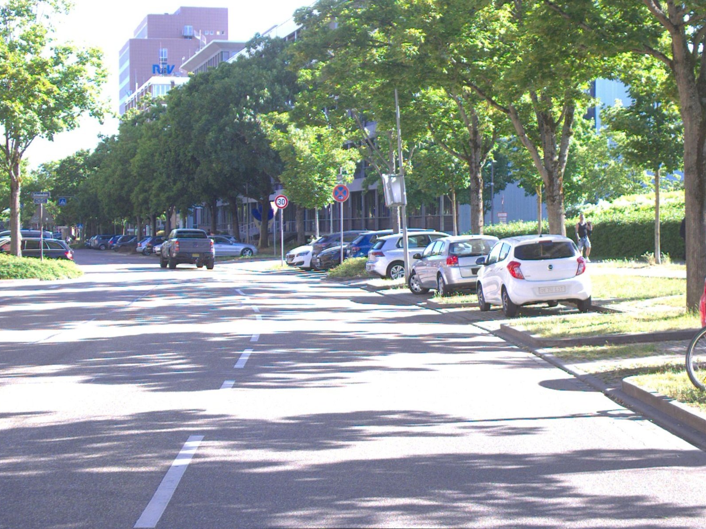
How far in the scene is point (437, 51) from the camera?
31.1 meters

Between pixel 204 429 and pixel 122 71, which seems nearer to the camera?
pixel 204 429

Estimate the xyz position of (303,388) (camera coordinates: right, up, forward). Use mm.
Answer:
(-500, -1241, 15240)

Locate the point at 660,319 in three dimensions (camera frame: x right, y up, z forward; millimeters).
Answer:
(4757, -845, 23319)

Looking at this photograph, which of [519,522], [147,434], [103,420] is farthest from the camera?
[103,420]

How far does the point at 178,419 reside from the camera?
12.6 metres

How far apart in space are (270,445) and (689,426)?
3.55m

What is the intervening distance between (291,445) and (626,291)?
22600 mm

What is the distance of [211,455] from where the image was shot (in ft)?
34.6

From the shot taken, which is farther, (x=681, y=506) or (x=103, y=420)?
(x=103, y=420)

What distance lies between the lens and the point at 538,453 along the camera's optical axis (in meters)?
10.8

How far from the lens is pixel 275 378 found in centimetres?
1640

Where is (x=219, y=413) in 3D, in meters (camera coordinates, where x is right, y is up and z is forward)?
(-1.16, -1.28, 13.07)

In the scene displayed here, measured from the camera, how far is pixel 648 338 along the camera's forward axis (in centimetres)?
2018

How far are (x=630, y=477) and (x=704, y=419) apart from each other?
2311 mm

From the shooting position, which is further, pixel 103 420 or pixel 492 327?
pixel 492 327

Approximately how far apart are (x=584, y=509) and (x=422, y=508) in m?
0.95

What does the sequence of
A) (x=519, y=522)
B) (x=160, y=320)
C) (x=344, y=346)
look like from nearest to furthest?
(x=519, y=522)
(x=344, y=346)
(x=160, y=320)

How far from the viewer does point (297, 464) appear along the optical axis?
10070 mm

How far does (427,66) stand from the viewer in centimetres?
3180

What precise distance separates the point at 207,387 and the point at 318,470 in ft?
18.0

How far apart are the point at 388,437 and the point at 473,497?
2.59m

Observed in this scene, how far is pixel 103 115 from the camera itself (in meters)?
54.6
